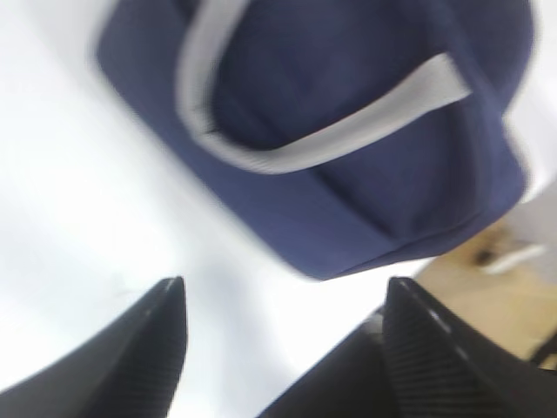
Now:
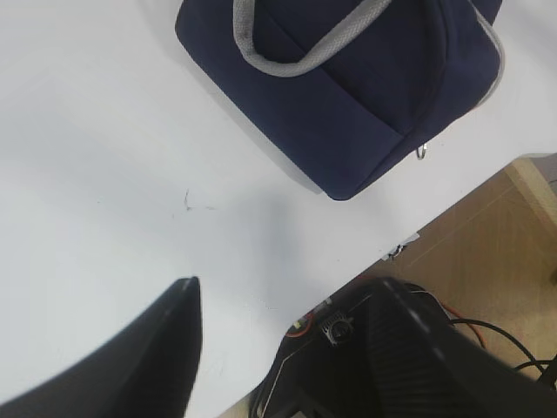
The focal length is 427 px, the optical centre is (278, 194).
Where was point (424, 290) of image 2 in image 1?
hidden
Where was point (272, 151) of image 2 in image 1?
[225, 215]
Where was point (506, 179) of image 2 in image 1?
hidden
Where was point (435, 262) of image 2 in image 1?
hidden
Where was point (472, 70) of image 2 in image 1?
[497, 202]
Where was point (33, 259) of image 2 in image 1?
out of view
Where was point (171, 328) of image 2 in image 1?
on the gripper
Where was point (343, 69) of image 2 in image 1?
[333, 169]
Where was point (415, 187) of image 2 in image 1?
hidden
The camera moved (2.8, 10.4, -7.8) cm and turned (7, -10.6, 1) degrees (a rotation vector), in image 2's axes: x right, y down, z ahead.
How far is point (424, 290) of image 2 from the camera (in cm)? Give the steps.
Same point in image 1: hidden, so can't triangulate
Depth ≈ 111.7 cm
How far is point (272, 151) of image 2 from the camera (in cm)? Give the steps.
Same point in image 1: (225, 215)
Lens distortion: small
Without the rotation = (225, 215) rotated by (-7, 10.6, -1) degrees = (305, 268)
Disparity in y = 268 − 151 = 117 px
Pixels from centre = 268 − 194 = 74 px
Depth = (focal length × move down − pixels from centre × move ahead) ÷ disparity = (427 × 10.4 − 74 × (-7.8)) ÷ 117 = (4440.8 − (-577.2)) ÷ 117 = 5018 ÷ 117 = 42.9 cm
